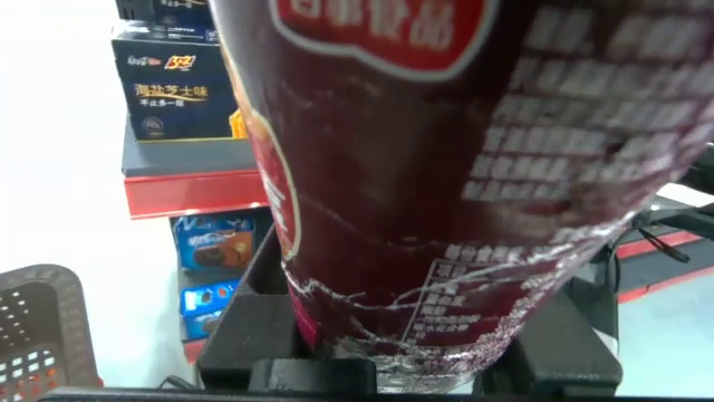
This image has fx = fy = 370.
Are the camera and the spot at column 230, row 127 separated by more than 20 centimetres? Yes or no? yes
